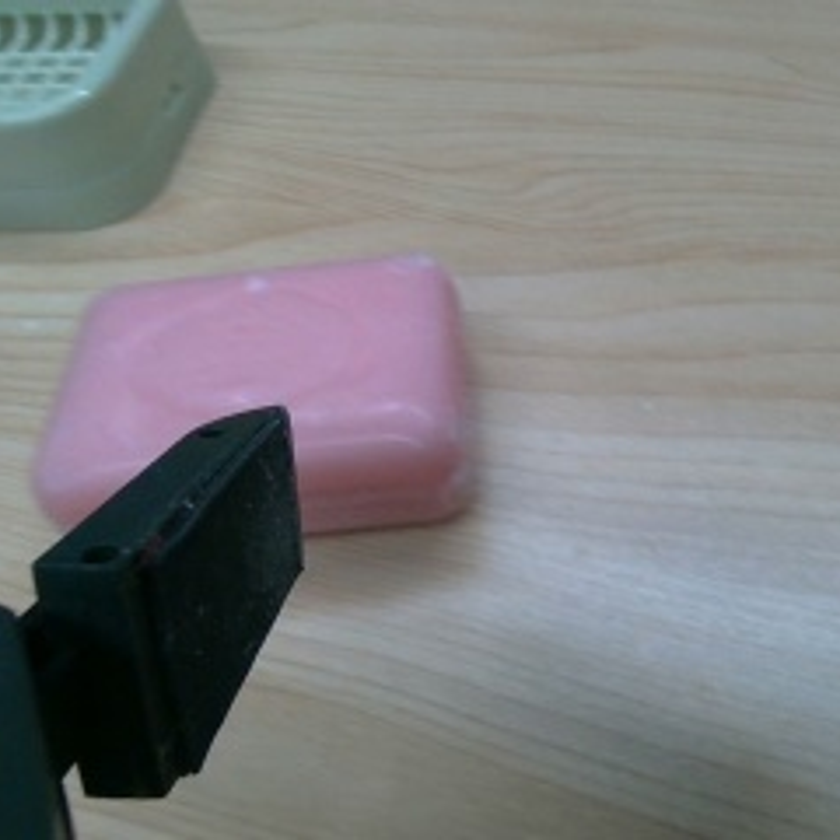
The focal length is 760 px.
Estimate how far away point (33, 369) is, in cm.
18.0
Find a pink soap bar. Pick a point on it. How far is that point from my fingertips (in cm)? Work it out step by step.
Where the fingertips would meet: at (594, 463), depth ≈ 11.2 cm
Pink soap bar: at (327, 341), depth ≈ 14.4 cm
Forward = object depth − fingertip depth = 14.4 − 11.2 = 3.2 cm
Right of the fingertips ≈ -4.8 cm
Down from the fingertips ≈ -2.1 cm
Distance = √(forward² + right² + down²) = √(3.2² + (-4.8)² + (-2.1)²) = 6.1 cm
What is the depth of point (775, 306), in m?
0.182
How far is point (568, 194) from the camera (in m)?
0.209
